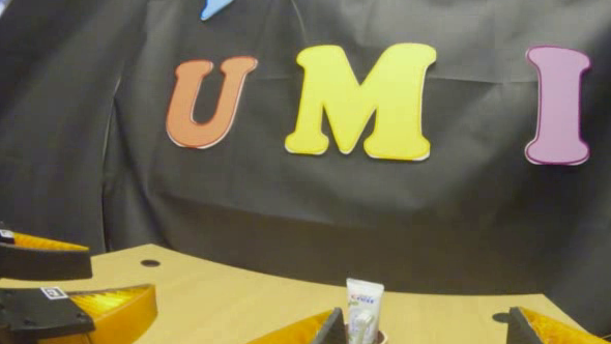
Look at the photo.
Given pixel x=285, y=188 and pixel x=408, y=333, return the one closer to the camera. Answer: Pixel x=408, y=333
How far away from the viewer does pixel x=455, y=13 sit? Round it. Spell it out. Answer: Seventy-one centimetres
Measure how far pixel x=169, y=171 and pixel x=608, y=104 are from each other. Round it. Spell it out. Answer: One hundred twenty-seven centimetres
